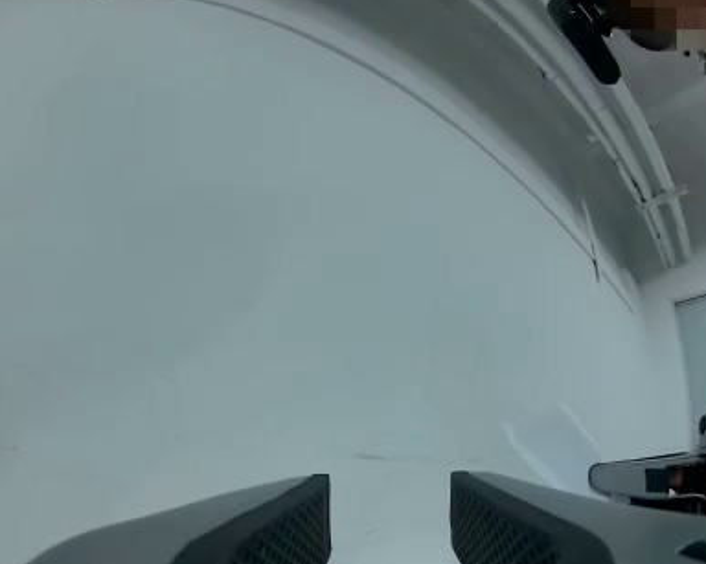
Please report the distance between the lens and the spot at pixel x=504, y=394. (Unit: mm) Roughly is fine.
About 582 millimeters
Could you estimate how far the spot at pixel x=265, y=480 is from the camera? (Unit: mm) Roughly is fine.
About 326 millimeters
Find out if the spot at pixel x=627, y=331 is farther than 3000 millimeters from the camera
No
